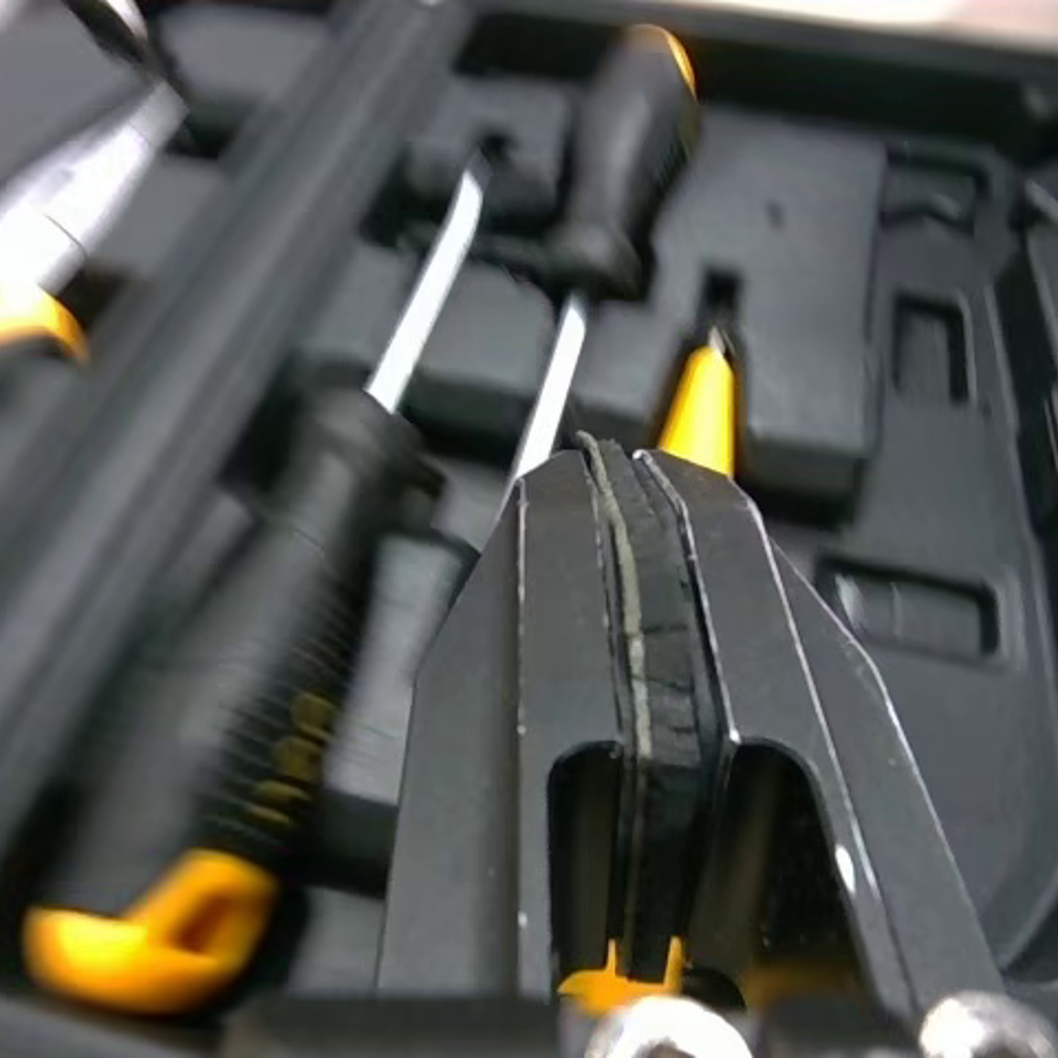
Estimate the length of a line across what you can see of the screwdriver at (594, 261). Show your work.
True span ≈ 1.9 cm
Edges: (549, 244), (639, 279)
Apparent span = √((639 - 549)² + (279 - 244)²) = 97 px
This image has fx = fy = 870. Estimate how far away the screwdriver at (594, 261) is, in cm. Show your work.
Distance = focal length × true span / apparent span = 870 × 1.9 / 97 = 17.0 cm
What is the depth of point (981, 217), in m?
0.201
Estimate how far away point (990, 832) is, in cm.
11.2
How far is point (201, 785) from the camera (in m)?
0.104
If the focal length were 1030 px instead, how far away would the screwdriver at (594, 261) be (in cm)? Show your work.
Distance = focal length × true span / apparent span = 1030 × 1.9 / 97 = 20.2 cm
